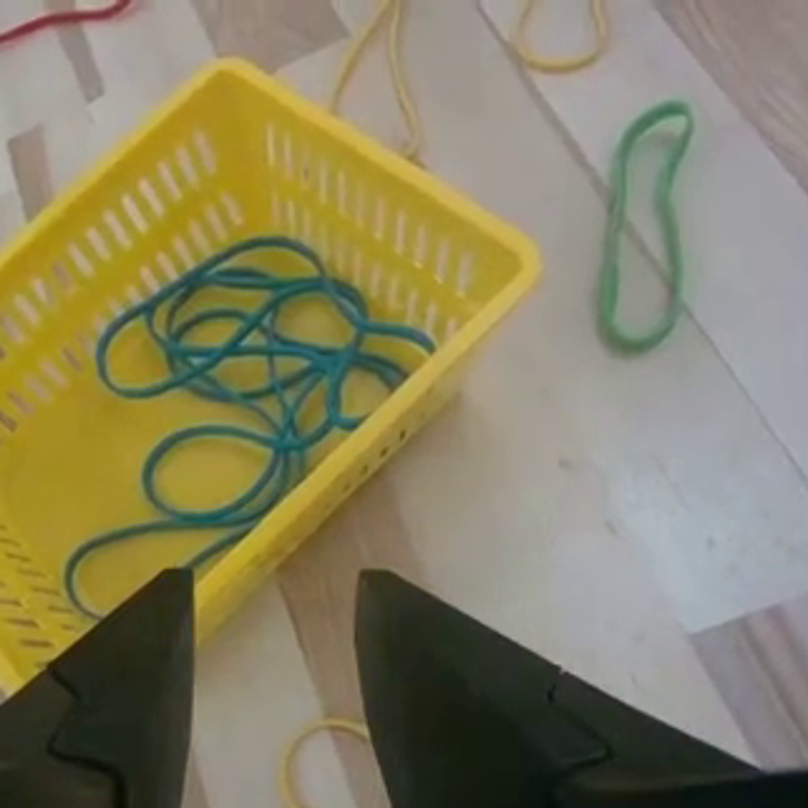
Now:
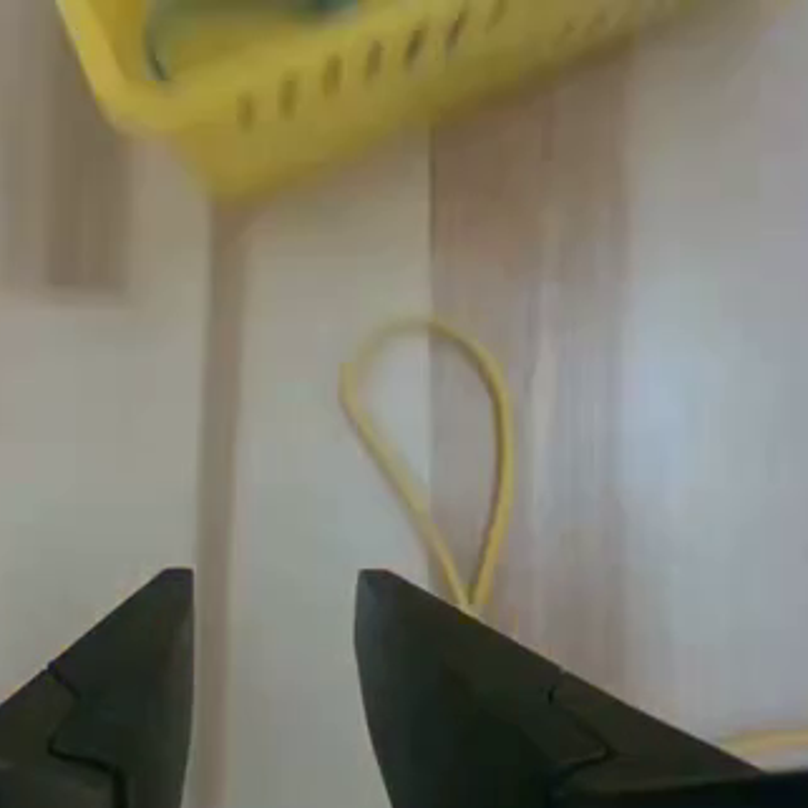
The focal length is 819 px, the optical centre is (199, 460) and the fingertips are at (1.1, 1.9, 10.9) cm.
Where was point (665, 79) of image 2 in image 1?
[420, 490]
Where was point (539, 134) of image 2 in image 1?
[350, 557]
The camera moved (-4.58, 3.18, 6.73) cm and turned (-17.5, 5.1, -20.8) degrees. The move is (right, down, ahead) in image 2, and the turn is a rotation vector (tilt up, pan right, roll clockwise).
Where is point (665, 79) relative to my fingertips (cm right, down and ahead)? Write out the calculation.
Match in image 1: (420, 490)
Lens distortion: small
Corrected for the turn = (420, 490) rotated by (17.5, -5.1, 20.8) degrees = (369, 307)
Shift in x = 369 - 665 = -296 px
Pixels from centre = 369 - 199 = 170 px
Depth = (focal length * move right - pixels from centre * move ahead) / shift = (819 * (-4.58) - 170 * 6.73) / (-296) = (-3751.02 - 1144.1) / (-296) = -4895.12 / (-296) = 16.5 cm
Right of the camera ≈ 9.5 cm
Down from the camera ≈ -7.8 cm
Offset = (right, down, depth) - fingertips = (9.5, -7.8, 16.5) - (1.1, 1.9, 10.9) = (8.4, -9.7, 5.6) cm
Between the fingers? no
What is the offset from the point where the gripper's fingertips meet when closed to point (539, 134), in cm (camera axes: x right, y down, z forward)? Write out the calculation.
Match in image 1: (350, 557)
Lens distortion: small
Corrected for the turn = (350, 557) rotated by (17.5, -5.1, 20.8) degrees = (278, 345)
Shift in x = 278 - 539 = -261 px
Pixels from centre = 278 - 199 = 79 px
Depth = (focal length * move right - pixels from centre * move ahead) / shift = (819 * (-4.58) - 79 * 6.73) / (-261) = (-3751.02 - 531.67) / (-261) = -4282.69 / (-261) = 16.4 cm
Right of the camera = (x - centre x) * depth / focal length = (539 - 199) * 16.4 / 819 = 6.8 cm
Down from the camera = (y - centre y) * depth / focal length = (134 - 460) * 16.4 / 819 = -6.5 cm
Offset = (right, down, depth) - fingertips = (6.8, -6.5, 16.4) - (1.1, 1.9, 10.9) = (5.7, -8.4, 5.5) cm
Between the fingers? no
